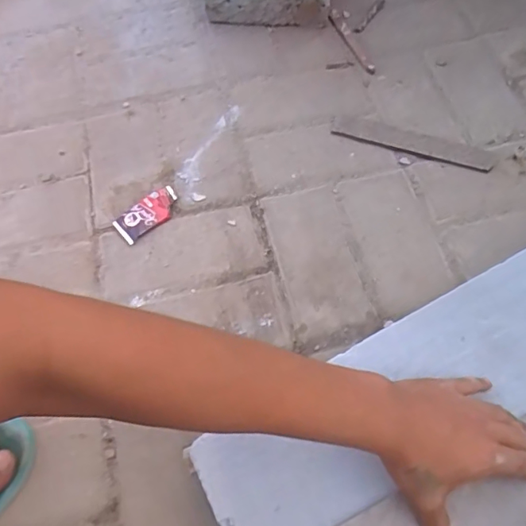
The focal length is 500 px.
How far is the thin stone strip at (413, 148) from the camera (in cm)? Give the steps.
Edges: (333, 121), (494, 164)
Real size ~ 23.3 cm
Size in pixels = sqrt((494 - 333)**2 + (164 - 121)**2) = 167 px
Distance = focal length * real size / size in pixels = 500 * 23.3 / 167 = 69.8 cm
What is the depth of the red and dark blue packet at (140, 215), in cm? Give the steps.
Edges: (119, 234), (176, 194)
Real size ~ 9.1 cm
Size in pixels = sqrt((176 - 119)**2 + (234 - 194)**2) = 70 px
Distance = focal length * real size / size in pixels = 500 * 9.1 / 70 = 65.0 cm
